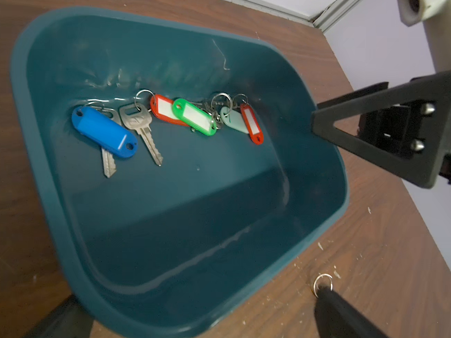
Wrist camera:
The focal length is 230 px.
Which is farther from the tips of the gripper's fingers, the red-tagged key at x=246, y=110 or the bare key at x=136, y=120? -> red-tagged key
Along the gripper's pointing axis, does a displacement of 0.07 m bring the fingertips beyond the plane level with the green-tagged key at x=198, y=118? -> no
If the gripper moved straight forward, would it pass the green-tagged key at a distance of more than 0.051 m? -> no
